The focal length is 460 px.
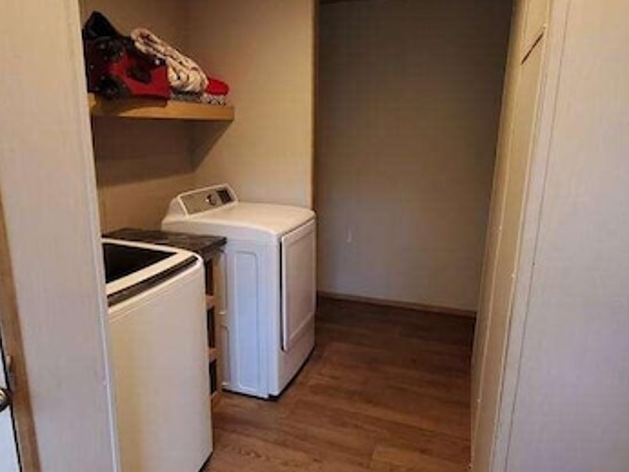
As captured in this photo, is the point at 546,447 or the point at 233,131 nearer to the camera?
the point at 546,447

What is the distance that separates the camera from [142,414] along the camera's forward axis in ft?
4.82

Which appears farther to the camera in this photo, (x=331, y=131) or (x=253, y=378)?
(x=331, y=131)

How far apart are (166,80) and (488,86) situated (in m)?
2.28

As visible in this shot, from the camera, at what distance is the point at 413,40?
3.31m

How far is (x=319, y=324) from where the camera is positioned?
11.3 feet

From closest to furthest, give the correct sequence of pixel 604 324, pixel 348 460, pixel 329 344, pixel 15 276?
pixel 15 276 < pixel 604 324 < pixel 348 460 < pixel 329 344

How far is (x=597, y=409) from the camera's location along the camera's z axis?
1149 mm

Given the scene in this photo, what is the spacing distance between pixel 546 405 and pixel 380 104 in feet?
8.80

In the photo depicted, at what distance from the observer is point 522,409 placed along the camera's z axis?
121 centimetres

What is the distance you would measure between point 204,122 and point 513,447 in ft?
7.49

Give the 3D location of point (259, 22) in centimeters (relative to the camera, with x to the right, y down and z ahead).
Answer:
(-33, -118, 251)

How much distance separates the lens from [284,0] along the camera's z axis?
2.44 metres

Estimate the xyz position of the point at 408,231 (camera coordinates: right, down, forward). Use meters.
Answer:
(0.67, -0.04, 3.65)

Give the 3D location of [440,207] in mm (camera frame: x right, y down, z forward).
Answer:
(885, -213, 3540)

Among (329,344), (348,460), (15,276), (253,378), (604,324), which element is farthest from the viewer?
(329,344)

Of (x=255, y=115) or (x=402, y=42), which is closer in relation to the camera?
(x=255, y=115)

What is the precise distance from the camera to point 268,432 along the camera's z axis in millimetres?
2205

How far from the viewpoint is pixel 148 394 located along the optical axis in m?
1.48

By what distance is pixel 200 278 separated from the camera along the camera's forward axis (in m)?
1.73

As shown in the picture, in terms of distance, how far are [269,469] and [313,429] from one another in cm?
33

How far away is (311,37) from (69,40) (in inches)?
69.1

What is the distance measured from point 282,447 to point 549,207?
1.60 metres
